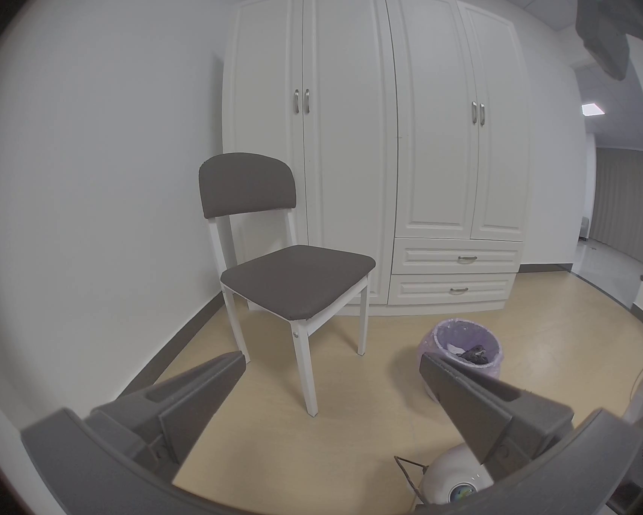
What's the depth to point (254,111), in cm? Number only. 73.5
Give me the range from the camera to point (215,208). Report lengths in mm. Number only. 539
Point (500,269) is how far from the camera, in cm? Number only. 82.7
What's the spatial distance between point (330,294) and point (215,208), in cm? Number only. 42.0
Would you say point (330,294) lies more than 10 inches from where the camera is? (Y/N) Y.
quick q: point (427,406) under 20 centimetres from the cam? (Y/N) N.
